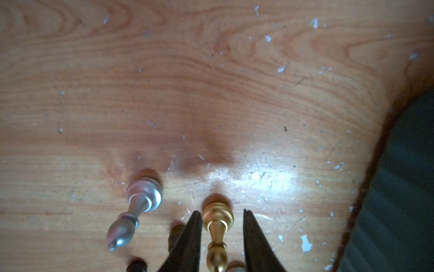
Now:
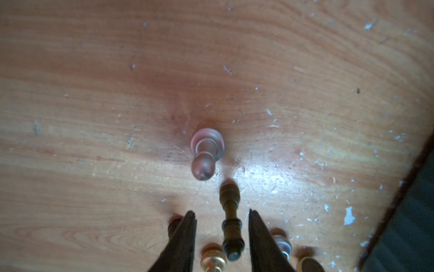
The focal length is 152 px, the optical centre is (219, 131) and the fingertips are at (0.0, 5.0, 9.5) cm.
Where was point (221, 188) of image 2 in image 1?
[170, 230]
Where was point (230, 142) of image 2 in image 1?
[170, 187]
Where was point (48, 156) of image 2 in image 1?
[1, 216]
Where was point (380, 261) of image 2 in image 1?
out of view
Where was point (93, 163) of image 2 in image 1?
[43, 218]
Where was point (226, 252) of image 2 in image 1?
out of view
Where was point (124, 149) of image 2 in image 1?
[70, 203]
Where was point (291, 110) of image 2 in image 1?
[223, 153]
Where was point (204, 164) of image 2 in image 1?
[119, 230]
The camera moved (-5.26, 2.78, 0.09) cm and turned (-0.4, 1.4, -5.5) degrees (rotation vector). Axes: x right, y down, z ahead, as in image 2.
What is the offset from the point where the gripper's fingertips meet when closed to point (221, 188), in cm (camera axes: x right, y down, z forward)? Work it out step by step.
Same point in image 1: (170, 230)
Lens distortion: small
Corrected for the turn = (170, 230) rotated by (0.4, -1.4, 5.5) degrees = (157, 224)
Parallax in x = 157 - 221 = -64 px
Pixels from centre = 157 - 219 = -62 px
Depth = (focal length * move right - pixels from centre * move ahead) / parallax = (152 * (-5.26) - (-62) * 0.09) / (-64) = (-799.52 - (-5.58)) / (-64) = -793.94 / (-64) = 12.4 cm
Right of the camera: about 0.2 cm
Down from the camera: about 4.3 cm
From the fingertips = (right, down, depth) - fingertips = (0.2, 4.3, 12.4) - (0.0, 5.0, 9.5) = (0.2, -0.7, 2.9) cm
If I closed now, would that point be between the fingertips? no
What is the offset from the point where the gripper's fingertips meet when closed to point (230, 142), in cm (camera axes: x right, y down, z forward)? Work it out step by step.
Same point in image 1: (170, 187)
Lens distortion: small
Corrected for the turn = (170, 187) rotated by (0.4, -1.4, 5.5) degrees = (161, 181)
Parallax in x = 161 - 230 = -69 px
Pixels from centre = 161 - 219 = -58 px
Depth = (focal length * move right - pixels from centre * move ahead) / parallax = (152 * (-5.26) - (-58) * 0.09) / (-69) = (-799.52 - (-5.22)) / (-69) = -794.3 / (-69) = 11.5 cm
Right of the camera = (x - centre x) * depth / focal length = (230 - 219) * 11.5 / 152 = 0.8 cm
Down from the camera = (y - centre y) * depth / focal length = (142 - 131) * 11.5 / 152 = 0.8 cm
From the fingertips = (right, down, depth) - fingertips = (0.8, 0.8, 11.5) - (0.0, 5.0, 9.5) = (0.8, -4.2, 2.0) cm
If I closed now, would that point be between the fingertips? no
